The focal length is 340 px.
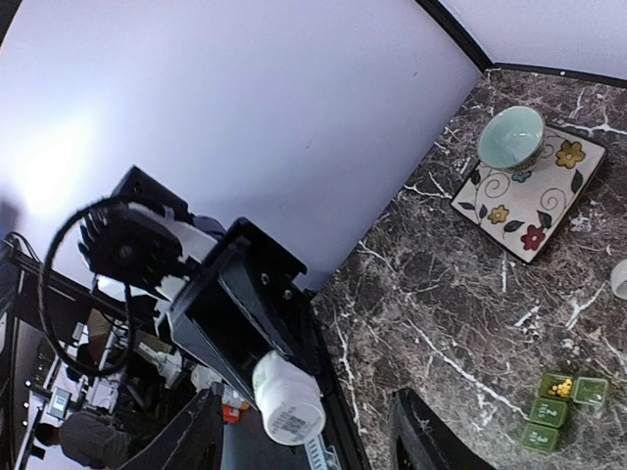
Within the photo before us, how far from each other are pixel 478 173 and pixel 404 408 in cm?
53.5

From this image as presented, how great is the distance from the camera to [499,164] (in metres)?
0.432

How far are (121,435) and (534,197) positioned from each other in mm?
3210

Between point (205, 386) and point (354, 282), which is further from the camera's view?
point (205, 386)

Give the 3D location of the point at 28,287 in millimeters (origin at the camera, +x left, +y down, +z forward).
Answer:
(739, 139, 685)

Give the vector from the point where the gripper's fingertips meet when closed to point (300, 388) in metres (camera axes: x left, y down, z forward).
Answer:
(0.002, 0.013, 0.040)

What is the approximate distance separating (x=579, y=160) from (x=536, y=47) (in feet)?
0.919

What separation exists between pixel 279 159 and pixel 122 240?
0.570 m

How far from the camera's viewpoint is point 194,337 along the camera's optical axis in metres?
0.181

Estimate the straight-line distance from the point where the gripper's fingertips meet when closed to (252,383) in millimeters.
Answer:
74

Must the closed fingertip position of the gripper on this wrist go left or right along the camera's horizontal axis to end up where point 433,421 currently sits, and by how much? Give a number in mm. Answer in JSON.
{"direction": "right", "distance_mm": 32}

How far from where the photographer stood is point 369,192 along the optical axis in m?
0.763

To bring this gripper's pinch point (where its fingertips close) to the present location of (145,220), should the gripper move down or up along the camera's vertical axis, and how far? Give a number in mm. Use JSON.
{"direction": "up", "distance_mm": 59}

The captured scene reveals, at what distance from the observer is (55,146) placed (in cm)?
56.7

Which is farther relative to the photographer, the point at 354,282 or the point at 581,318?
the point at 354,282

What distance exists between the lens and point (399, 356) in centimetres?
50.2

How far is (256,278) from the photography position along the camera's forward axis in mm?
183

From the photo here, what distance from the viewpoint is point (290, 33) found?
581 mm

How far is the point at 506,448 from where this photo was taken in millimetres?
287

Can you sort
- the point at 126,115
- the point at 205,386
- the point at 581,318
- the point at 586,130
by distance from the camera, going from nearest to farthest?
the point at 581,318
the point at 586,130
the point at 126,115
the point at 205,386

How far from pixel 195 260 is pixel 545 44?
666mm

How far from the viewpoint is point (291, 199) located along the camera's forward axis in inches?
28.98

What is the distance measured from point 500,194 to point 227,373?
0.482 m

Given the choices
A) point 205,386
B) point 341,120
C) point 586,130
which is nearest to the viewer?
point 586,130

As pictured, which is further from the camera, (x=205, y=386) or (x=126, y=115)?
(x=205, y=386)

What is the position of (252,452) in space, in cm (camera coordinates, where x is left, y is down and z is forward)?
(12.2, 51.1, 67.2)

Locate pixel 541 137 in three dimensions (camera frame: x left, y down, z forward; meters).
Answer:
(-0.321, -0.133, 0.364)
